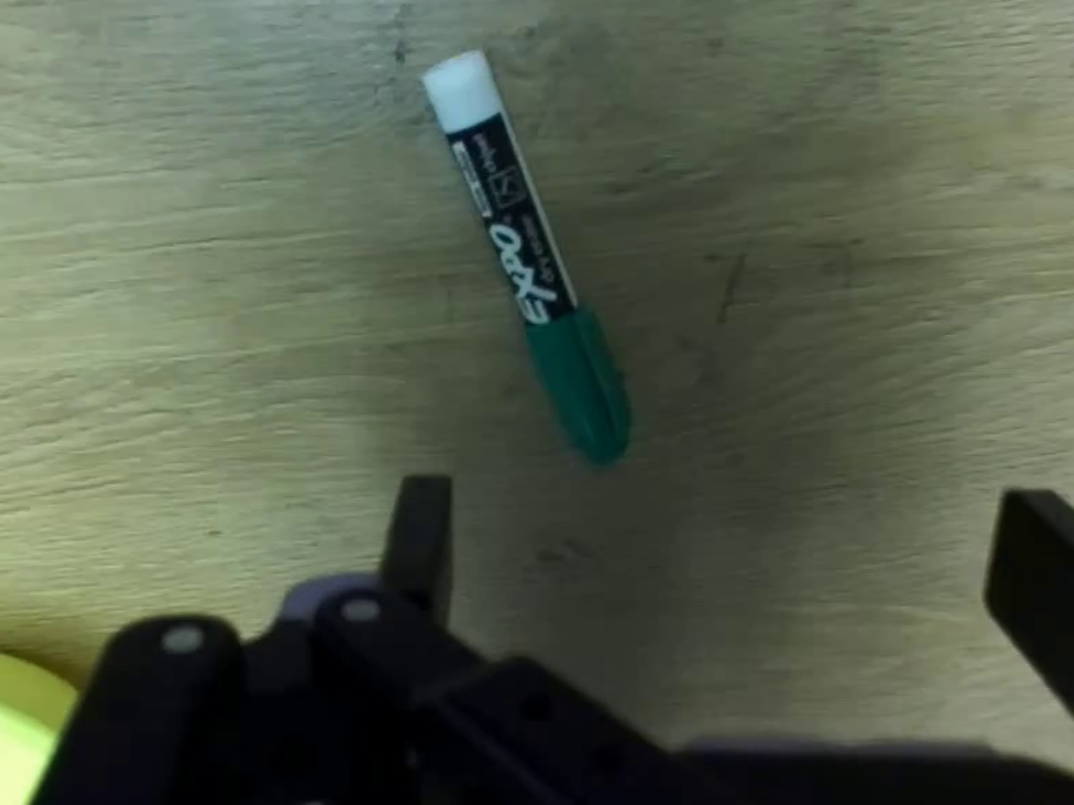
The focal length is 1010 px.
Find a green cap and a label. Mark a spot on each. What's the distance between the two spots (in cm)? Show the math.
Green cap: at (568, 349), depth ≈ 30.2 cm
Label: at (488, 163), depth ≈ 27.7 cm
Offset in the image plane ≈ 5.4 cm
Depth offset = 30.2 − 27.7 = 2.5 cm
Total distance = √(offset in the image plane² + depth offset²) = √(5.4² + 2.5²) = 6.0 cm
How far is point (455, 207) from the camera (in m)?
0.296
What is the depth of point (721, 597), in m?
0.355
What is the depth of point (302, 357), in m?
0.308
